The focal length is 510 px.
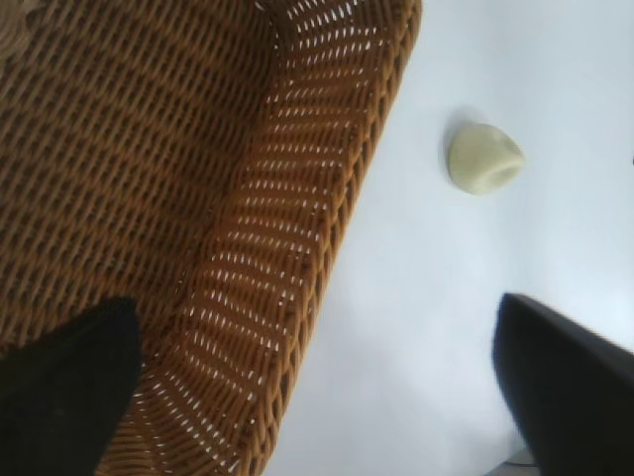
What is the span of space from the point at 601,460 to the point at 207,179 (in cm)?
24.4

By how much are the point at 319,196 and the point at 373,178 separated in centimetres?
14.0

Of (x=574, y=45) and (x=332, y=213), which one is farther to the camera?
(x=574, y=45)

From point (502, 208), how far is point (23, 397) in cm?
46.2

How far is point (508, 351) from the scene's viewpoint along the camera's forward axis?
0.12 metres

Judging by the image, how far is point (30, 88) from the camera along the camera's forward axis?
239 mm

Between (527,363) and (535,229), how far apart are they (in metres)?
0.45

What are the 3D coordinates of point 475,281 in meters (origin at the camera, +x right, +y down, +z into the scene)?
(0.140, 0.052, 0.470)

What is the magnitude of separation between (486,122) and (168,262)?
313mm

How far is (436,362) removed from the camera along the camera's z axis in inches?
17.52

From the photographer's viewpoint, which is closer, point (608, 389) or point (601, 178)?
point (608, 389)

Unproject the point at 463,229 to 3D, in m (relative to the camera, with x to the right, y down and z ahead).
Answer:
(0.124, 0.005, 0.454)

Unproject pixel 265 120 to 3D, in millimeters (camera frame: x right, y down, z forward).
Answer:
(-34, -62, 304)

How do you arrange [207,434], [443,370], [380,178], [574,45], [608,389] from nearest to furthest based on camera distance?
[608,389] → [207,434] → [380,178] → [443,370] → [574,45]

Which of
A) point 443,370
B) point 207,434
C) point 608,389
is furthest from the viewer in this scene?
point 443,370

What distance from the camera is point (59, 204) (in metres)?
0.25

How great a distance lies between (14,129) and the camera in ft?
0.77

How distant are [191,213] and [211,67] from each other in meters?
0.08

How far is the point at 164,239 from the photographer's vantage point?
27.8 centimetres

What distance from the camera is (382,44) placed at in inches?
10.51

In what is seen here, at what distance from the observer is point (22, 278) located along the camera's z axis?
0.24 meters

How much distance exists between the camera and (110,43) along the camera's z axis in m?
0.26

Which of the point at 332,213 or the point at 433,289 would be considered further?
the point at 433,289
